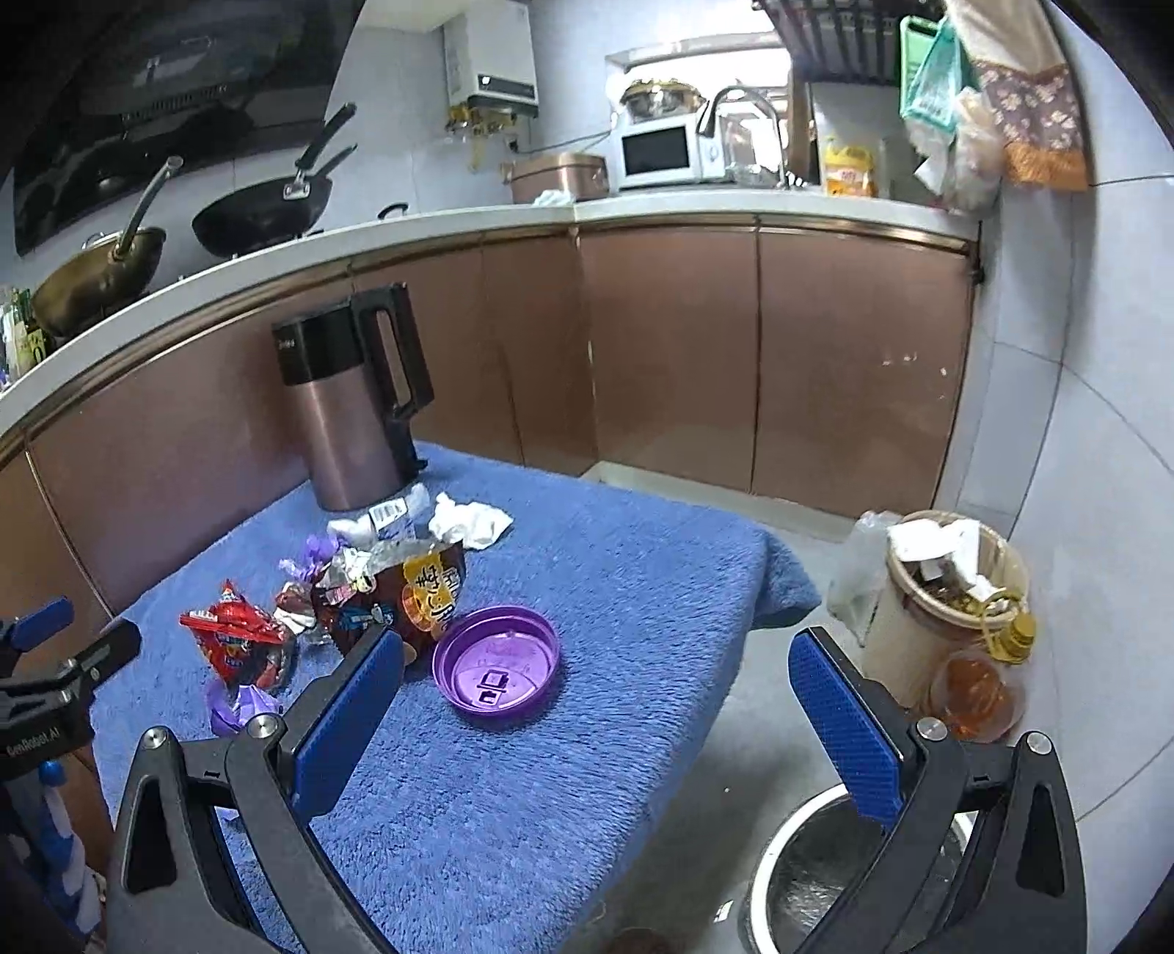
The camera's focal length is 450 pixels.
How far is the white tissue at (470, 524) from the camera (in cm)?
41.8
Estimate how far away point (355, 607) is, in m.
0.25
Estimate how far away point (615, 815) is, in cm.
18.9
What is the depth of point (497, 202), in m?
1.36
